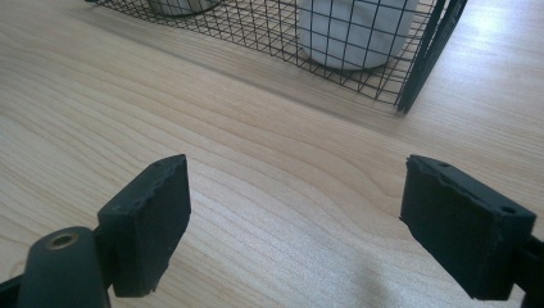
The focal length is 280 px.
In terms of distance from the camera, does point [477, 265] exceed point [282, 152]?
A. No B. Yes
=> A
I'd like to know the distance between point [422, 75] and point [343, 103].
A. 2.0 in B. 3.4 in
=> A
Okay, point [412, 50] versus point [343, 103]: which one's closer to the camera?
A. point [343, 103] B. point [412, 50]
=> A
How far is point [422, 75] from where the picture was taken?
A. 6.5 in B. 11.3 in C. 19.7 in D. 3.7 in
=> A
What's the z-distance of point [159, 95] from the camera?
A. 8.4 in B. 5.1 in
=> A
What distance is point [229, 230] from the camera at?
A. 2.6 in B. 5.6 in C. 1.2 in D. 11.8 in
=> B
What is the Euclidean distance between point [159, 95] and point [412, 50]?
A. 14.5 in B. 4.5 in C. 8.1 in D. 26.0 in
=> C
